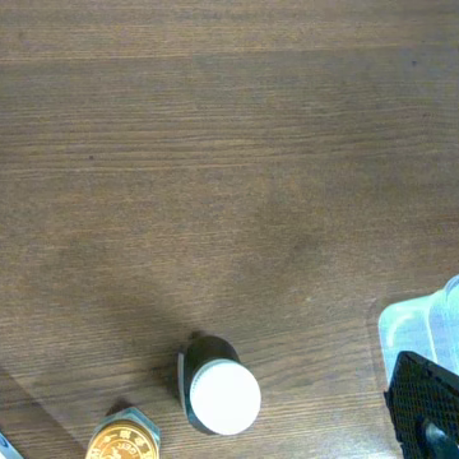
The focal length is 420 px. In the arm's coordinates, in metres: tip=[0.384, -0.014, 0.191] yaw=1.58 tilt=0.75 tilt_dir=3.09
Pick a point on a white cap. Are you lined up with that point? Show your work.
White cap: pixel (225, 389)
Going straight down, the gripper lands at: (174, 361)
Error right in the picture ~ 0.021 m
Error up in the picture ~ -0.009 m
Picture right, in the arm's axes = (cos(yaw), sin(yaw)) = (cos(1.58), sin(1.58)) = (-0.009, 1.000)
Picture up, in the arm's axes = (-sin(yaw), cos(yaw)) = (-1.000, -0.009)
Move = error right * picture right + error up * picture up = 0.021 * (-0.009, 1.000) + (-0.009) * (-1.000, -0.009) = (0.009, 0.021) m
Goal = tip + move = (0.384, -0.014) + (0.009, 0.021) = (0.393, 0.007) m
Distance to move = sqrt(0.009**2 + 0.021**2) = 0.023 m
Lined up (within 0.02 m)? 0.023 >= 0.02, so no
